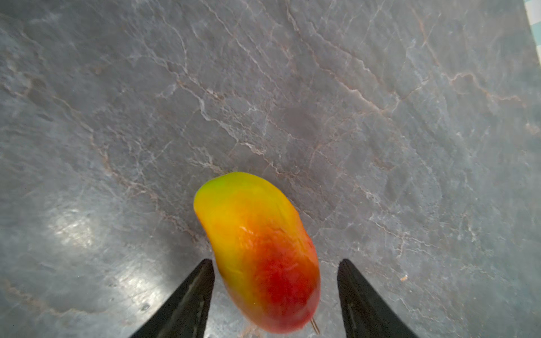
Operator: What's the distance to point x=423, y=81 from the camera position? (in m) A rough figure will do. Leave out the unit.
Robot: 0.17
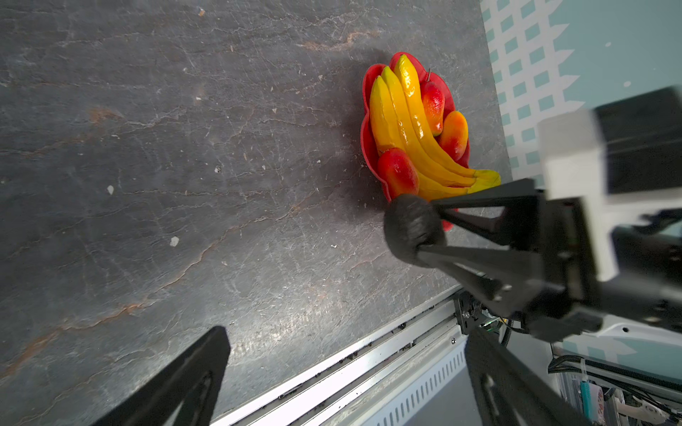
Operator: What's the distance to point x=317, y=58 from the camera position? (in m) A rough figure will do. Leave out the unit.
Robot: 0.33
